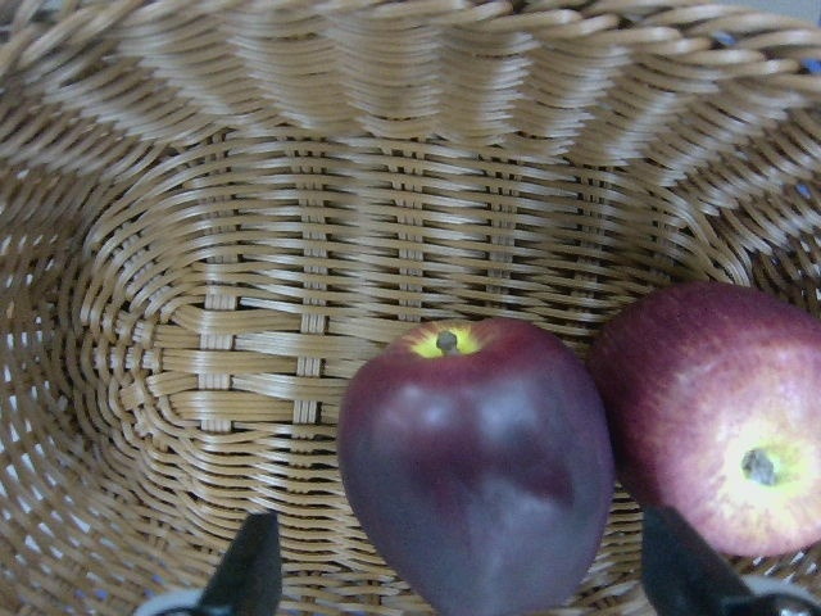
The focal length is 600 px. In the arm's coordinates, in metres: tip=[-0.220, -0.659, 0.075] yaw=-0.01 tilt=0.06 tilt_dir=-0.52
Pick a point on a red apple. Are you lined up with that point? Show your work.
Red apple: pixel (477, 458)
Going straight down, the gripper lands at: (457, 522)
Error right in the picture ≈ 0.006 m
Error up in the picture ≈ 0.019 m
Picture right, in the arm's axes = (cos(yaw), sin(yaw)) = (cos(-0.01), sin(-0.01)) = (1.000, -0.010)
Picture up, in the arm's axes = (-sin(yaw), cos(yaw)) = (0.010, 1.000)
Move = error right × picture right + error up × picture up = 0.006 × (1.000, -0.010) + 0.019 × (0.010, 1.000) = (0.006, 0.019) m
New position = tip + move = (-0.220, -0.659) + (0.006, 0.019) = (-0.214, -0.640) m
Distance to move = √(0.006² + 0.019²) = 0.01992 m
Lined up (within 0.02 m)? 0.01992 < 0.02, so yes
